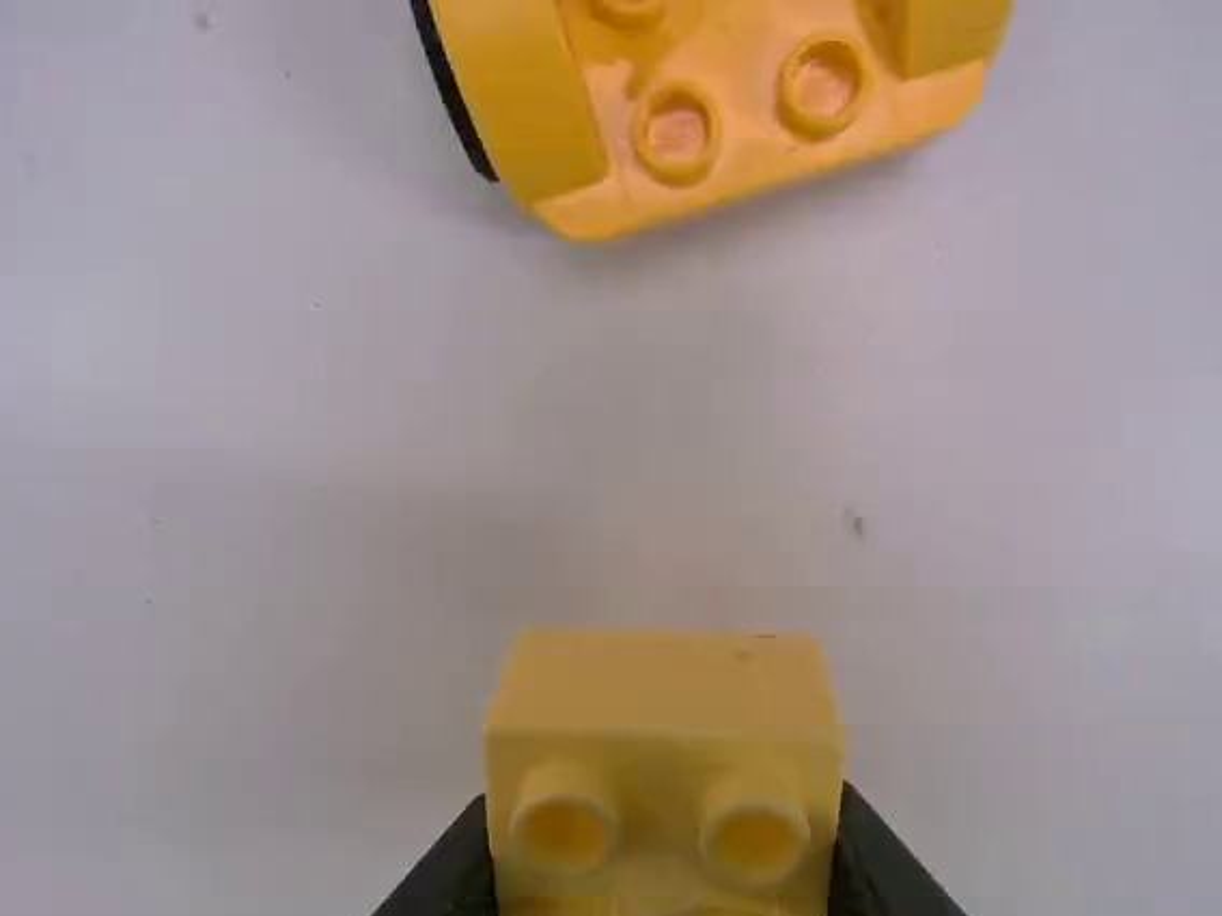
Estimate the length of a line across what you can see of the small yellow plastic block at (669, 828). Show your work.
Actual span ~ 3.2 cm
Edge pixels: (489, 823), (834, 834)
Span in pixels = sqrt((834 - 489)**2 + (834 - 823)**2) = 345 px
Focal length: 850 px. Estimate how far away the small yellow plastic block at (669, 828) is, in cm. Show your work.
Depth = focal length * actual span / span in pixels = 850 * 3.2 / 345 = 7.9 cm
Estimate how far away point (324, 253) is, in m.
0.117
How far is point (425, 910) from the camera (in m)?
0.066
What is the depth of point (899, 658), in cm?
12.8
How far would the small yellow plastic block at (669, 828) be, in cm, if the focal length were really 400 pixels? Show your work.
Depth = focal length * actual span / span in pixels = 400 * 3.2 / 345 = 3.7 cm
